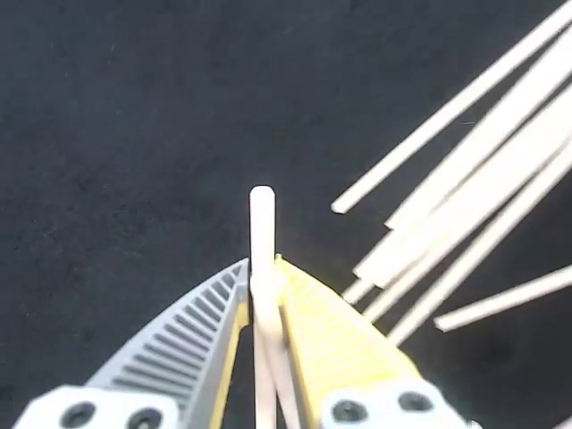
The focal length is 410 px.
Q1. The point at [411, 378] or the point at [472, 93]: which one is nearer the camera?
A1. point at [411, 378]

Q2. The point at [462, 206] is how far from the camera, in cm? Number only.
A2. 21.6

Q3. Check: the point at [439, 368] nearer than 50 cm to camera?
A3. Yes.

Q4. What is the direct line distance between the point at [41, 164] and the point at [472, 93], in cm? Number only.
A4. 22.2

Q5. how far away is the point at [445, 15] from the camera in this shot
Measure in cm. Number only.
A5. 20.2

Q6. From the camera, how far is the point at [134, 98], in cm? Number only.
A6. 20.4

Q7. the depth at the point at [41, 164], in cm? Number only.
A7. 20.8

